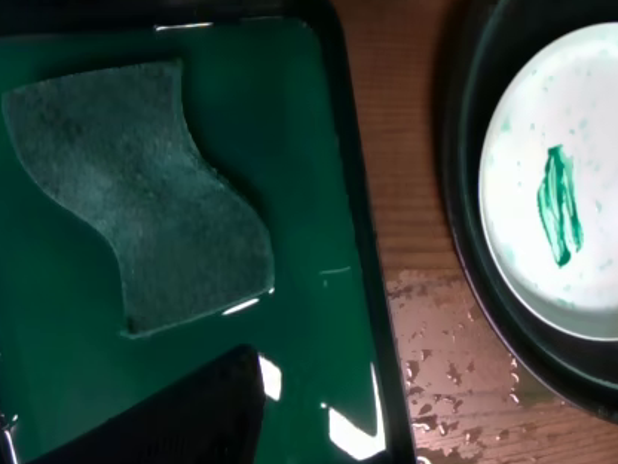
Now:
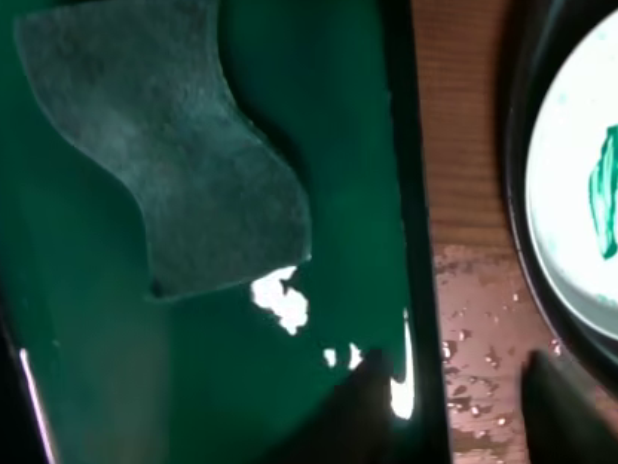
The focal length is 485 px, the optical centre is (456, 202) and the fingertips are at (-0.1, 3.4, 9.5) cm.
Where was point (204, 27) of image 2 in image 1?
[170, 90]
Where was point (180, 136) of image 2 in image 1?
[151, 184]
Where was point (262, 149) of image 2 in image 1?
[225, 192]
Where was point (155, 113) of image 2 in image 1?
[127, 166]
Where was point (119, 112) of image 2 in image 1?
[95, 167]
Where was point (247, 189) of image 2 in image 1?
[212, 228]
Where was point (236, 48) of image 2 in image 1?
[199, 108]
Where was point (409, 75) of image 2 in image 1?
[351, 120]
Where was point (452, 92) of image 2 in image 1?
[392, 134]
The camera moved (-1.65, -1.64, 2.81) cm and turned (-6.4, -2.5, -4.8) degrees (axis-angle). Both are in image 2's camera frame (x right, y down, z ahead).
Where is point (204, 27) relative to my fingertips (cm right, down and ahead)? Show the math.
In image 1: (170, 90)
Lens distortion: small, but the shift is too small to rely on once the turn is undone
Depth by eye ≈ 18.0 cm
Right of the camera ≈ -9.5 cm
Down from the camera ≈ -6.6 cm
Offset = (right, down, depth) − fingertips = (-9.5, -6.6, 18.0) − (-0.1, 3.4, 9.5) = (-9.4, -10.0, 8.5) cm
Between the fingers? no
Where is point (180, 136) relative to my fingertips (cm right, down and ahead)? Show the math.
In image 1: (151, 184)
Lens distortion: small
Without the rotation = (151, 184) rotated by (6.4, 2.5, 4.8) degrees = (181, 106)
Disparity in y = 106 − 136 = -30 px
Pixels from centre = 106 − 202 = -96 px
Depth = (focal length × move down − pixels from centre × move ahead) / disparity = (485 × (-1.64) − (-96) × 2.81) / (-30) = (-795.4 − (-269.76)) / (-30) = -525.64 / (-30) = 17.5 cm
Right of the camera = (x − centre x) × depth / focal length = (180 − 456) × 17.5 / 485 = -10.0 cm
Down from the camera = (y − centre y) × depth / focal length = (136 − 202) × 17.5 / 485 = -2.4 cm
Offset = (right, down, depth) − fingertips = (-10.0, -2.4, 17.5) − (-0.1, 3.4, 9.5) = (-9.9, -5.8, 8.0) cm
Between the fingers? no
